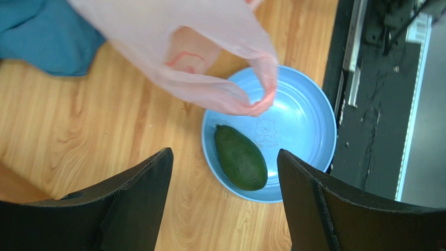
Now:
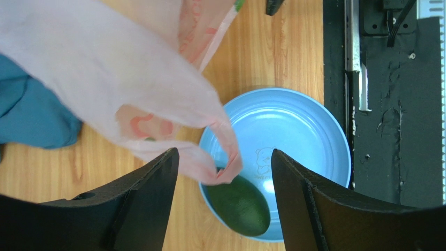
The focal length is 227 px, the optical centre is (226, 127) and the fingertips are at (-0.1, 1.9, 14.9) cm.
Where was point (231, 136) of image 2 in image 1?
[275, 72]
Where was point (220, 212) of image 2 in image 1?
[219, 165]
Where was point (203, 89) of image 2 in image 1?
[258, 29]
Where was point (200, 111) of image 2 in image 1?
[253, 46]
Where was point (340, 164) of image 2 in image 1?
[325, 146]
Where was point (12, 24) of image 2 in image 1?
out of view
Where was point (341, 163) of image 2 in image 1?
[326, 146]
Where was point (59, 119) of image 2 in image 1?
[75, 47]
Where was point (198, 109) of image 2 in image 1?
[252, 44]
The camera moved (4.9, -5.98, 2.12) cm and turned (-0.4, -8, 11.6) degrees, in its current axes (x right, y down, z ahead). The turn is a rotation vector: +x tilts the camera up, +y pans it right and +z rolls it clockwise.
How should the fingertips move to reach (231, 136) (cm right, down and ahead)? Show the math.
Same point in image 1: (275, 72)
Lens distortion: small
Corrected for the turn = (275, 72) rotated by (0.4, 8, -11.6) degrees = (296, 56)
Disparity in y = 56 - 136 = -80 px
Pixels from centre = 56 - 127 = -71 px
Depth = (focal length · move down - pixels from centre · move ahead) / disparity = (227 · (-5.98) - (-71) · 2.12) / (-80) = (-1357.46 - (-150.52)) / (-80) = -1206.94 / (-80) = 15.1 cm
Right of the camera = (x - centre x) · depth / focal length = (231 - 226) · 15.1 / 227 = 0.3 cm
Down from the camera = (y - centre y) · depth / focal length = (136 - 127) · 15.1 / 227 = 0.6 cm
From the fingertips = (right, down, depth) - fingertips = (0.3, 0.6, 15.1) - (-0.1, 1.9, 14.9) = (0.4, -1.3, 0.2) cm
Between the fingers? maybe
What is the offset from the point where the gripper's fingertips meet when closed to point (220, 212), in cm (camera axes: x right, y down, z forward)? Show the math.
Same point in image 1: (219, 165)
Lens distortion: small
Corrected for the turn = (219, 165) rotated by (0.4, 8, -11.6) degrees = (258, 161)
Disparity in y = 161 - 212 = -51 px
Pixels from centre = 161 - 127 = 34 px
Depth = (focal length · move down - pixels from centre · move ahead) / disparity = (227 · (-5.98) - 34 · 2.12) / (-51) = (-1357.46 - 72.08) / (-51) = -1429.54 / (-51) = 28.0 cm
Right of the camera = (x - centre x) · depth / focal length = (220 - 226) · 28.0 / 227 = -0.7 cm
Down from the camera = (y - centre y) · depth / focal length = (212 - 127) · 28.0 / 227 = 10.5 cm
From the fingertips = (right, down, depth) - fingertips = (-0.7, 10.5, 28.0) - (-0.1, 1.9, 14.9) = (-0.6, 8.6, 13.1) cm
Between the fingers? no
